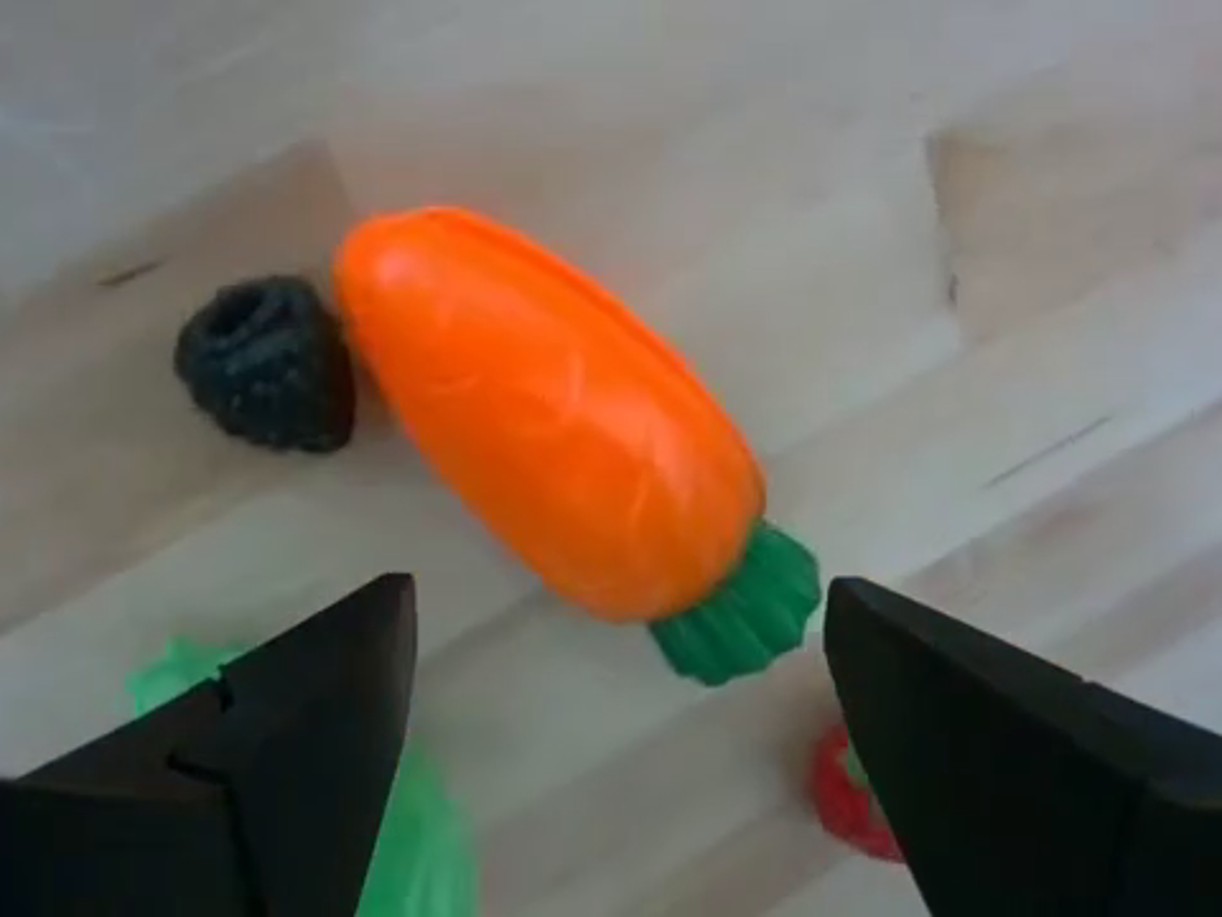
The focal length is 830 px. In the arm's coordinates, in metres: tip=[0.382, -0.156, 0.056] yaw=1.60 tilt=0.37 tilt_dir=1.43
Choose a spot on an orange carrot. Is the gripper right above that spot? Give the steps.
Orange carrot: pixel (548, 406)
Spot straight below the gripper: (596, 576)
Gap right in the image ≈ -0.005 m
Gap up in the image ≈ 0.025 m
Image right, in the arm's axes = (cos(yaw), sin(yaw)) = (cos(1.60), sin(1.60)) = (-0.029, 1.000)
Image up, in the arm's axes = (-sin(yaw), cos(yaw)) = (-1.000, -0.029)
Move = gap right * image right + gap up * image up = -0.005 * (-0.029, 1.000) + 0.025 * (-1.000, -0.029) = (-0.025, -0.006) m
Target = tip + move = (0.382, -0.156) + (-0.025, -0.006) = (0.357, -0.162) m
Distance to move = sqrt((-0.025)^2 + (-0.006)^2) = 0.026 m
Lined up (within 0.02 m)? 0.026 >= 0.02, so no
